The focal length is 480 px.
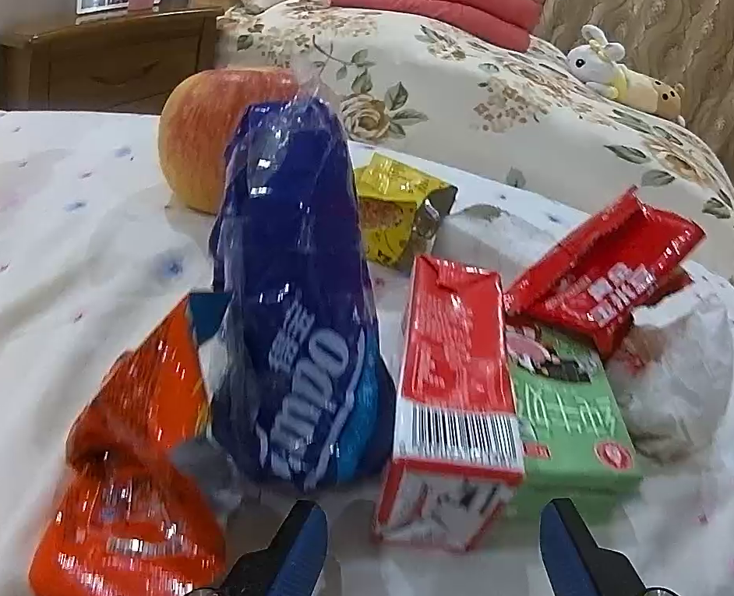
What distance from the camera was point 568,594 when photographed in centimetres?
8.0

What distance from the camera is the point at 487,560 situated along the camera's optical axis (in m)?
0.124

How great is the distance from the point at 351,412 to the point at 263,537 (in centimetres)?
4.5

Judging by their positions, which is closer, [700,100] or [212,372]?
[212,372]

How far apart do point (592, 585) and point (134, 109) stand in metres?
1.263

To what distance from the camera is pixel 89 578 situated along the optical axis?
0.088 metres

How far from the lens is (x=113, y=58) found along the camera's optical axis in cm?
90.6

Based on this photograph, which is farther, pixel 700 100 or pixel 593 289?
pixel 700 100

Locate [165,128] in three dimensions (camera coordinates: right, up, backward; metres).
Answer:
(-0.099, 0.085, -0.211)

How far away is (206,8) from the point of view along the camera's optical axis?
1.057m

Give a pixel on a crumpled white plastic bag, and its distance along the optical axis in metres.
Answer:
(679, 374), 0.151 metres

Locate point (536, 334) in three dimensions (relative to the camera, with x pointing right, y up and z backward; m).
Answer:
(0.062, -0.012, -0.170)

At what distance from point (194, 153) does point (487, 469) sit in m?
0.189

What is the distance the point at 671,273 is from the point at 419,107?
88.4cm

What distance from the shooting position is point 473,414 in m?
0.114

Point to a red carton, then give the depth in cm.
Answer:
(453, 389), 12.0 cm

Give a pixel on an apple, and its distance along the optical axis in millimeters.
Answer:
(203,132), 205 millimeters

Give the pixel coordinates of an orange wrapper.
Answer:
(133, 467)

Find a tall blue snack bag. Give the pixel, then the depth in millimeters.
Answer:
(305,319), 110 millimeters

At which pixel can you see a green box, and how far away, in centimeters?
(569,421), 13.7 centimeters

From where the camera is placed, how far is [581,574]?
0.075m

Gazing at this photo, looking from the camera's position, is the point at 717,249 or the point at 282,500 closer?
the point at 282,500

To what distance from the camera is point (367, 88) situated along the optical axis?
0.991 metres
